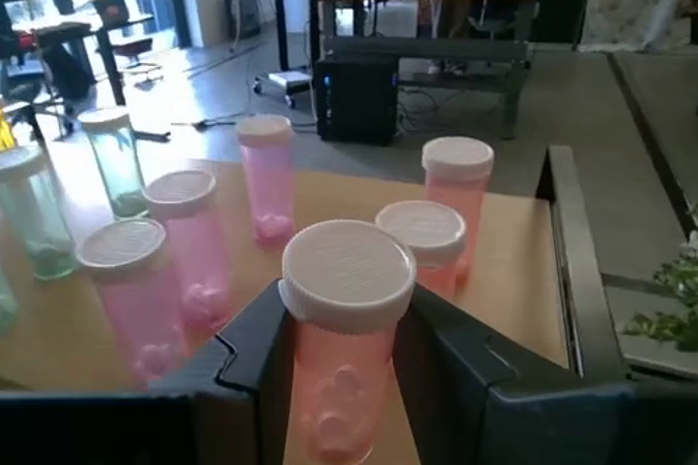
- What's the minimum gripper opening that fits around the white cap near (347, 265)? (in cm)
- About 2.5 centimeters.
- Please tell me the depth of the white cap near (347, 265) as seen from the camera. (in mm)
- About 89 millimeters.
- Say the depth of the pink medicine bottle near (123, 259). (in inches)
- About 5.1 inches.
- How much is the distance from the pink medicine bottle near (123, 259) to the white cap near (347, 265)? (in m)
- About 0.074 meters.
